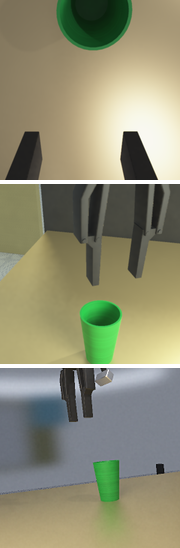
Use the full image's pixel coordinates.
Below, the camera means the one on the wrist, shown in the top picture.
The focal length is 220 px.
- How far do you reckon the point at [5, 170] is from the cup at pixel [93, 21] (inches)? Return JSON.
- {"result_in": 12.5}
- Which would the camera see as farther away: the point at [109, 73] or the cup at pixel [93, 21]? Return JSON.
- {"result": "point at [109, 73]"}
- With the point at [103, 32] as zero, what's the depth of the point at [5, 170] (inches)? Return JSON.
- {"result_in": 6.8}
